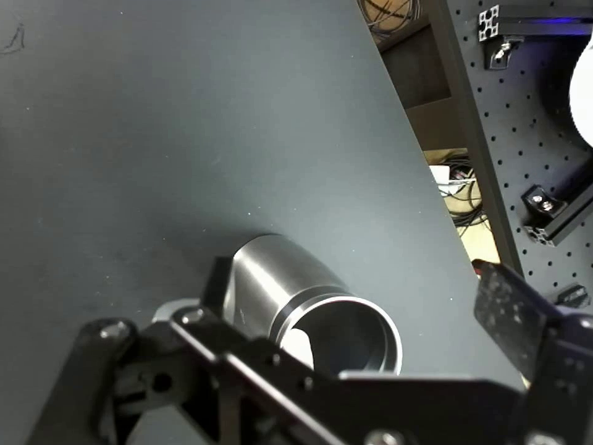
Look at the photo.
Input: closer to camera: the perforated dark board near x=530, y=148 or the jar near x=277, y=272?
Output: jar
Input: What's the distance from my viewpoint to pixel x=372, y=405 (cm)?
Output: 7.9
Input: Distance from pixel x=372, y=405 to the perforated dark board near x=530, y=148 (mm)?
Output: 571
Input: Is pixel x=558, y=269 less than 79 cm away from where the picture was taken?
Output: yes
